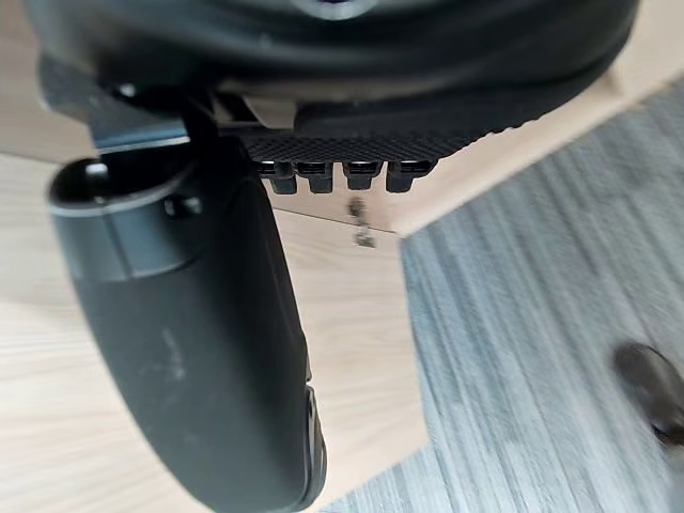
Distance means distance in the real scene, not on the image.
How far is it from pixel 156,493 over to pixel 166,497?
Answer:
about 0.011 m
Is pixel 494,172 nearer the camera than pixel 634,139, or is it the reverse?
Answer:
pixel 634,139
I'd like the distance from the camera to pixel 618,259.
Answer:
about 0.481 m
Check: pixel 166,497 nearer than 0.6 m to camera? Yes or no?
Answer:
yes
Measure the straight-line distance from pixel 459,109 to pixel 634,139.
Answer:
about 0.599 m
